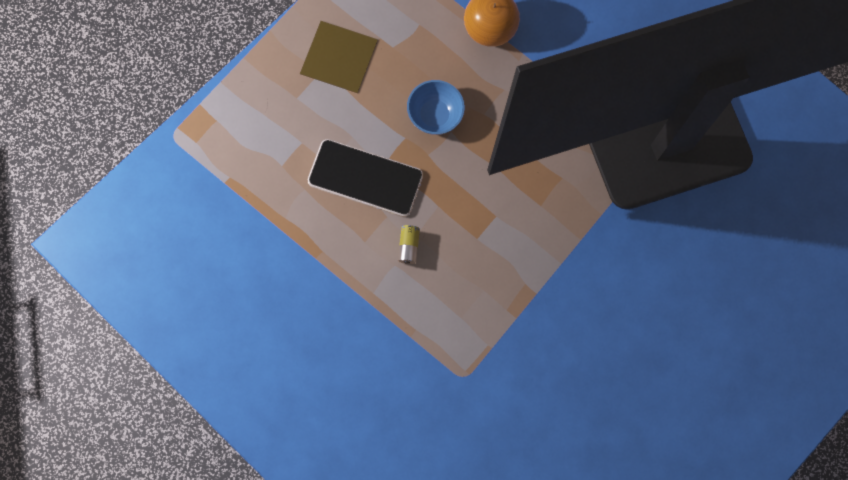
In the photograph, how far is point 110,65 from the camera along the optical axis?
95.34 inches

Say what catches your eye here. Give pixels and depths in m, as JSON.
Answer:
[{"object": "phone", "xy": [365, 178], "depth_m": 1.640}, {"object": "tile", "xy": [338, 56], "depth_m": 1.691}]

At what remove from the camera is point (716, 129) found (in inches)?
65.92

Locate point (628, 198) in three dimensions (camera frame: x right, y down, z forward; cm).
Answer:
(29.1, -5.9, 164.4)

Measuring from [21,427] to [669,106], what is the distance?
1.421 metres

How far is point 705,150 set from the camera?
166.6cm

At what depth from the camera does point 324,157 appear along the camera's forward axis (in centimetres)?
164.5

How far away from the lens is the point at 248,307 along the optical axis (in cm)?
159.6

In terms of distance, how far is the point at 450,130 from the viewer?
163.9 centimetres

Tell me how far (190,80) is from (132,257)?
891mm

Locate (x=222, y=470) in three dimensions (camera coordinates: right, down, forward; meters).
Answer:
(-0.388, 0.444, 2.224)

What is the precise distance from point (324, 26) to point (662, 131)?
51.5 cm

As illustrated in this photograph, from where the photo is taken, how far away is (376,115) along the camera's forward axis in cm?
167.2

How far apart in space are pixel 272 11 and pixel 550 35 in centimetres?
92.8

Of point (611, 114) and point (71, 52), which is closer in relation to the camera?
point (611, 114)

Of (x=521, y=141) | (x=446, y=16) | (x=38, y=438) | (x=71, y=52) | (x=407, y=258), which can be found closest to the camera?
(x=521, y=141)

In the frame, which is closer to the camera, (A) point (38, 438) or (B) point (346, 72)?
(B) point (346, 72)

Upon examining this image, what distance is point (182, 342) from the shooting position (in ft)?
5.187
